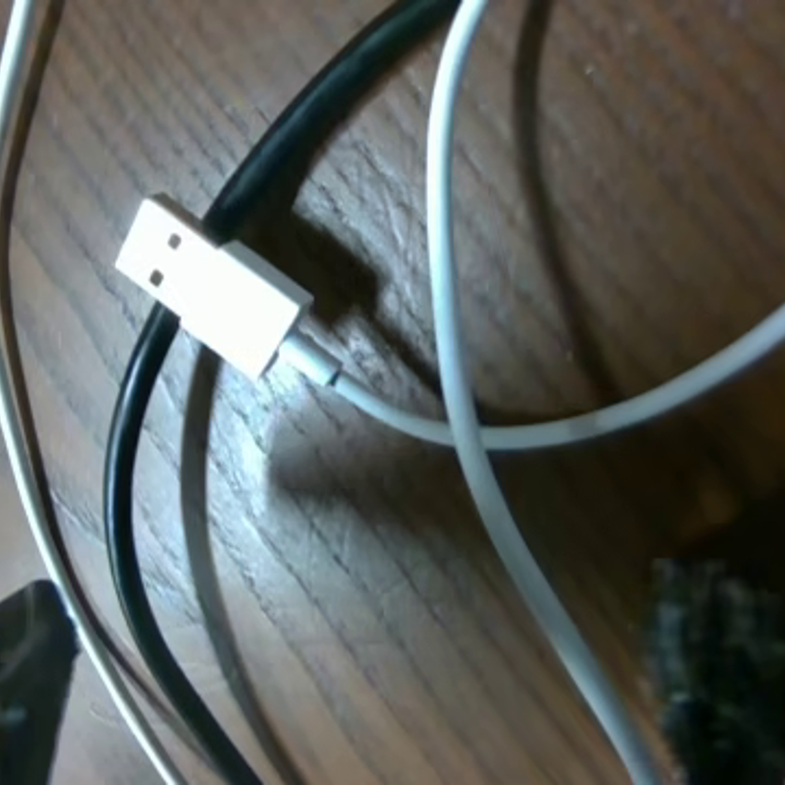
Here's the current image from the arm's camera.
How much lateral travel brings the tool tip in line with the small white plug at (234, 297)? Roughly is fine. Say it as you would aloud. left: fourteen millimetres
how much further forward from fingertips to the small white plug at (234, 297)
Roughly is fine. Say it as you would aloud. eighteen millimetres
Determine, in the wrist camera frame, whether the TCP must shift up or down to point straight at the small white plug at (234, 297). up
